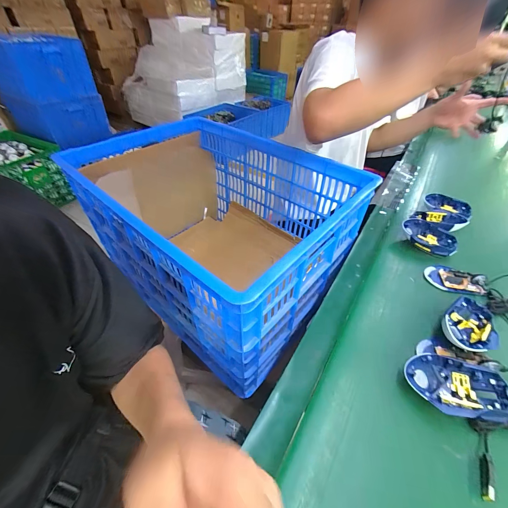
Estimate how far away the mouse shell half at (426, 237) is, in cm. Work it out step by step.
Edge pixels: (402, 224), (456, 251)
True size: about 14.4 cm
Size in pixels = sqrt((456 - 402)^2 + (251 - 224)^2) = 60 px
Focal length: about 250 px
Distance = focal length * true size / size in pixels = 250 * 14.4 / 60 = 60.0 cm
